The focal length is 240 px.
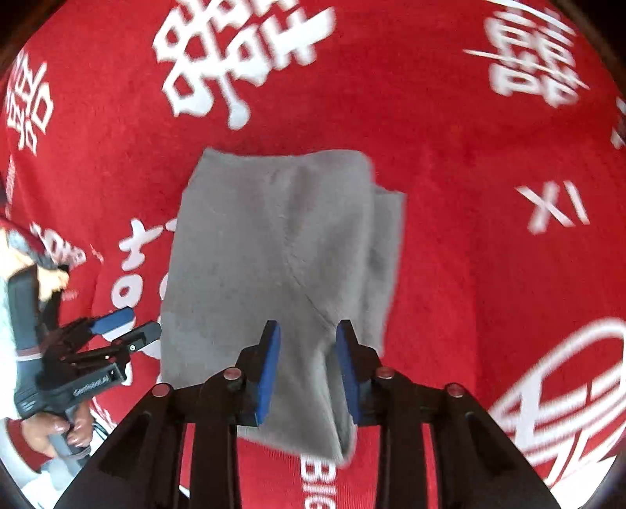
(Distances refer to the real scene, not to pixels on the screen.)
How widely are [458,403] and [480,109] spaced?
0.246m

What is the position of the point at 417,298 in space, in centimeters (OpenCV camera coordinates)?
(9.0, 2.7, 18.4)

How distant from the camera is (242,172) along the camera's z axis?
0.224 m

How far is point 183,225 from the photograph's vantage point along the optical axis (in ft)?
0.733

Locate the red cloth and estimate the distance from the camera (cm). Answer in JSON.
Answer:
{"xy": [469, 195], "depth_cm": 19.7}

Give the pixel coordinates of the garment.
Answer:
[273,250]

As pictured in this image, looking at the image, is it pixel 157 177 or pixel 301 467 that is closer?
pixel 301 467

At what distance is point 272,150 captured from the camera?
0.233 metres

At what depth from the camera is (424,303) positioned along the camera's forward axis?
182mm

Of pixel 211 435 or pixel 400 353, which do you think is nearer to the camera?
pixel 211 435

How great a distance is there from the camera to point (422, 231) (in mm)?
197

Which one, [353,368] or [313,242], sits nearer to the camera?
[353,368]

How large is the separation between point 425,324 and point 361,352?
10.9 centimetres

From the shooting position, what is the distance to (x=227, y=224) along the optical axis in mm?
210

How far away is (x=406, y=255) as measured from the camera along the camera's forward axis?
196mm

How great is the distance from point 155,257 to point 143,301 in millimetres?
73

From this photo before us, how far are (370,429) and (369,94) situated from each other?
0.283m

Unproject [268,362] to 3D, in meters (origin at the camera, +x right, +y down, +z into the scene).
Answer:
(-0.017, 0.040, 0.094)

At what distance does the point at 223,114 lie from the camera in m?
0.201
